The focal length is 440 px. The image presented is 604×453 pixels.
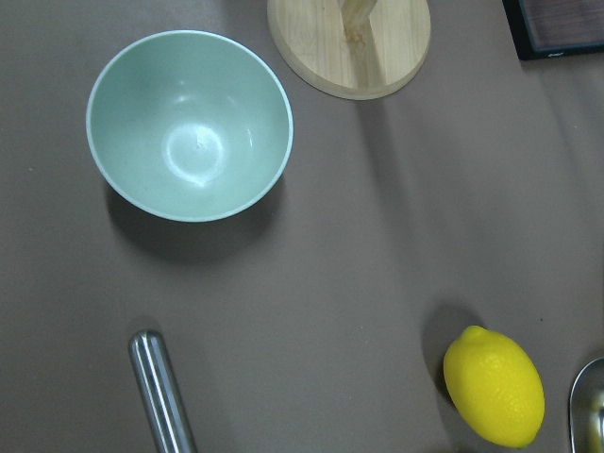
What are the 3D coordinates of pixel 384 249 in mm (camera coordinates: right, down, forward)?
(68, 20, 364)

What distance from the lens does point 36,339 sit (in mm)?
304

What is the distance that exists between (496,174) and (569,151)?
8.5cm

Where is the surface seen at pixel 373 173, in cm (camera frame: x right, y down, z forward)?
(6.0, -4.4, 37.3)

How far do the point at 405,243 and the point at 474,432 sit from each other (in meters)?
0.164

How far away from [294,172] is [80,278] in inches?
7.09

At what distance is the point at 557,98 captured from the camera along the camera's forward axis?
0.423m

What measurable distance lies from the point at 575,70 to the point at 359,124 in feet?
0.784

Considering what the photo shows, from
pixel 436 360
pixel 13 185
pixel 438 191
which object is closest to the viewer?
pixel 13 185

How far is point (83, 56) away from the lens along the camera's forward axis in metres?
0.340

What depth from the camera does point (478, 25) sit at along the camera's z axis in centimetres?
41.8

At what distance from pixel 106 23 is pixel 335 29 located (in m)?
0.187

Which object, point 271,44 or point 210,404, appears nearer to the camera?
point 210,404

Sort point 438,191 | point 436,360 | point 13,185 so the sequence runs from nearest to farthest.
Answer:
point 13,185 < point 436,360 < point 438,191

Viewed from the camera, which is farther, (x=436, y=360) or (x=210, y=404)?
(x=436, y=360)

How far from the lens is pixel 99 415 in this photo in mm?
304

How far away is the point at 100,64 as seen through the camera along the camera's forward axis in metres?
0.342

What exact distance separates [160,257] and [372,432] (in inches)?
8.33

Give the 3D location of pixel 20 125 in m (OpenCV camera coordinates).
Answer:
(-0.210, -0.074, 0.323)

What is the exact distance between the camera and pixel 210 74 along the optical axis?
0.326 m

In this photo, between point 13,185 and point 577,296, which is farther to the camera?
point 577,296

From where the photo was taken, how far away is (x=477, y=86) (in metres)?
0.407

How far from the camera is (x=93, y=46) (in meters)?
0.343
